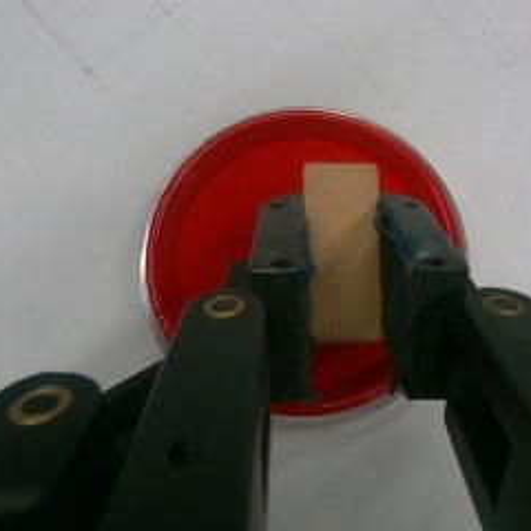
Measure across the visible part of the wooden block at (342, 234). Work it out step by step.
True size ≈ 3.7 cm
Endpoints: (340, 163), (345, 340)
Size in pixels = √((345 − 340)² + (340 − 163)²) = 177 px
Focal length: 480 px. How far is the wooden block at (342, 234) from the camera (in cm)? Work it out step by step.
Distance from the camera = focal length × true size / size in pixels = 480 × 3.7 / 177 = 10.0 cm
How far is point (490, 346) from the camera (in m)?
0.068
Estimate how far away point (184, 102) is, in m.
0.141
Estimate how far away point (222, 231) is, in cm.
11.9
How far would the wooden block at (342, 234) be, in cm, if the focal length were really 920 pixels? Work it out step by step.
Distance from the camera = focal length × true size / size in pixels = 920 × 3.7 / 177 = 19.2 cm
